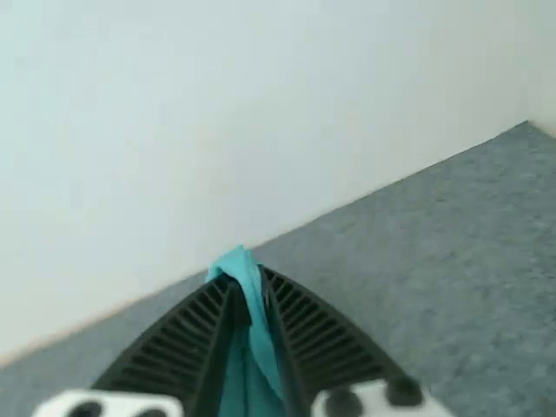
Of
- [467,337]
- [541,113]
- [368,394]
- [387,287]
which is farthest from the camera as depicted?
[541,113]

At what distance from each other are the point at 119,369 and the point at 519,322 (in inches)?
17.77

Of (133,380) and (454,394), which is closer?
(133,380)

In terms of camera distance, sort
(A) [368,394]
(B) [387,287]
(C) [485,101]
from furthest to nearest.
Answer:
(C) [485,101]
(B) [387,287]
(A) [368,394]

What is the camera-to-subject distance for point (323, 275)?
49.3 cm

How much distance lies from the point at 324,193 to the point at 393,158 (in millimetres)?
115

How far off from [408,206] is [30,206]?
466 mm

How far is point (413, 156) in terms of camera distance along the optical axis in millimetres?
582

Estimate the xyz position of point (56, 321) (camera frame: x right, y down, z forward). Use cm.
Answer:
(-26.1, 13.1, 46.5)

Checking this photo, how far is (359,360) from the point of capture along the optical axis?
0.087 meters

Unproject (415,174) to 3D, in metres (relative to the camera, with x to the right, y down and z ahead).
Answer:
(0.216, -0.055, 0.609)

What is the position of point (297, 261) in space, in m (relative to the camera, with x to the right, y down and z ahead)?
(0.027, 0.068, 0.515)

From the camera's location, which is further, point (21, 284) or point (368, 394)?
point (21, 284)

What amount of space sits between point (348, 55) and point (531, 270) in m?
0.329

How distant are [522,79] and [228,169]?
1.498ft

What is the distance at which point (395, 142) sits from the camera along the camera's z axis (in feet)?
1.807

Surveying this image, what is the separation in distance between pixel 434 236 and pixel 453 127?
0.580 feet

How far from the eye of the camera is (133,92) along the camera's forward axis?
1.206ft

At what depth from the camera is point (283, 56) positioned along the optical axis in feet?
1.344

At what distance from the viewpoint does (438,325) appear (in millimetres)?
427

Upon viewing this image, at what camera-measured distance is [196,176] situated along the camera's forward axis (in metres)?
0.445

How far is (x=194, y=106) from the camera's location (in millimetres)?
399
